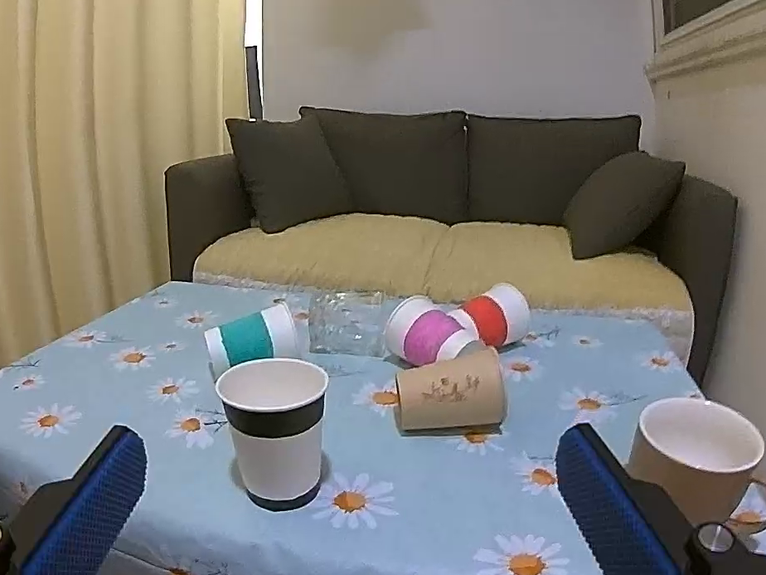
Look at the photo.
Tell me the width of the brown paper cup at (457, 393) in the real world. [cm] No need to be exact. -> 6 centimeters
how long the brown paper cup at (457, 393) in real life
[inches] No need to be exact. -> 3 inches
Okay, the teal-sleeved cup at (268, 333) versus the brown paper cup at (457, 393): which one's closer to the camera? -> The brown paper cup
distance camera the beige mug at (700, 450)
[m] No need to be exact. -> 0.29 meters
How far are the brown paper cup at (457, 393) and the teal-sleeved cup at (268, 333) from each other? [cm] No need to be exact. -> 21 centimeters
